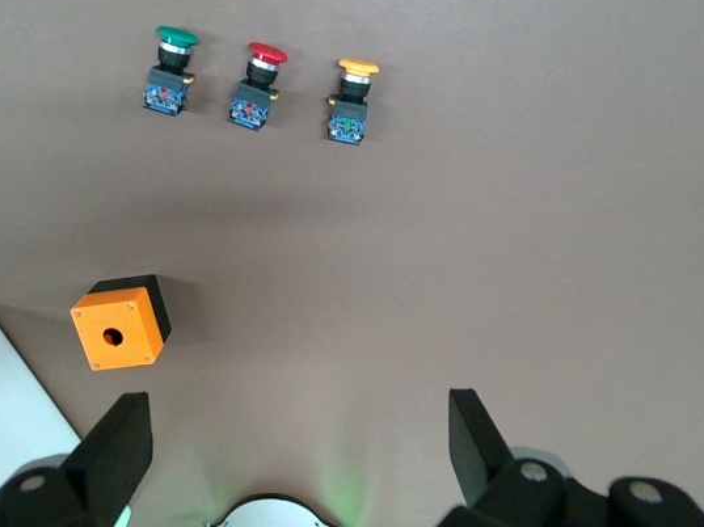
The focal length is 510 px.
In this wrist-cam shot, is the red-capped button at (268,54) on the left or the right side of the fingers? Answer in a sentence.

I'd say left.

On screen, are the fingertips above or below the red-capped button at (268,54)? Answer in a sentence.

In the frame, the fingertips are below the red-capped button at (268,54).

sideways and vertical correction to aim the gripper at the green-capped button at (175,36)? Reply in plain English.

Needs 13.1 cm to the left and 18.7 cm up to point at the green-capped button at (175,36).

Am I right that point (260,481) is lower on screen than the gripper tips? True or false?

True.

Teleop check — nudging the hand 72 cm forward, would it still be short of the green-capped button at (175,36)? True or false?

False.

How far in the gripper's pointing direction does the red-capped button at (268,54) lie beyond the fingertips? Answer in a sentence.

That'd be 32.5 cm.

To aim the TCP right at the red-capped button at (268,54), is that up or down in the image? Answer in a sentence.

The gripper should go up.

